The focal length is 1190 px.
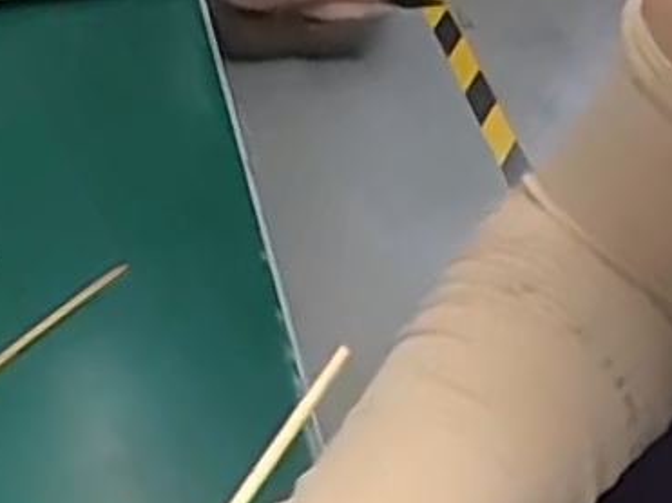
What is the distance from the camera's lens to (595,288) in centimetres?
34.0

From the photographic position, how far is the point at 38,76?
56.4 cm

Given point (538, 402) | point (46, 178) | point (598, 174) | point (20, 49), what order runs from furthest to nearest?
point (46, 178)
point (20, 49)
point (598, 174)
point (538, 402)

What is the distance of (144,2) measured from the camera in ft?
1.995

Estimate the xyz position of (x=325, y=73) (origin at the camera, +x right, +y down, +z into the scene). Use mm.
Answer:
(-19, -291, 1955)

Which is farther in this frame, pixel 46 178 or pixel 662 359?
pixel 46 178

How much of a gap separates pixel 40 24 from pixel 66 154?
101mm

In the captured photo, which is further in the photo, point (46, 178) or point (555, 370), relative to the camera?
point (46, 178)

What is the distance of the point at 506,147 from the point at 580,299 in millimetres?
1403

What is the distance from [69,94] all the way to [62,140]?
0.030m

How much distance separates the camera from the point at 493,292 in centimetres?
34.0

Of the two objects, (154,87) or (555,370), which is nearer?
(555,370)

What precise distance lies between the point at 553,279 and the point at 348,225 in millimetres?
1702

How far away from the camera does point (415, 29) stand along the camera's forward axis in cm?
213.5

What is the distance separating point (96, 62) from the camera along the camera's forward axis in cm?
59.7

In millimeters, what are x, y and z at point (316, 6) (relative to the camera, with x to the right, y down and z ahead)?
(-33, -393, 1922)

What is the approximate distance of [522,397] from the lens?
12.59 inches

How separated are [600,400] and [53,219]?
15.72 inches

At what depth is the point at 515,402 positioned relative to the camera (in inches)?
12.52

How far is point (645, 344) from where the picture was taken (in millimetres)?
341

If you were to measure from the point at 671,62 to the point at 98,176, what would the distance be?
408mm

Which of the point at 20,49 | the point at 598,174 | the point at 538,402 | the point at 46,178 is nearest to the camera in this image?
the point at 538,402

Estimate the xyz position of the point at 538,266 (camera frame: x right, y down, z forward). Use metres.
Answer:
(0.057, 0.004, 0.342)
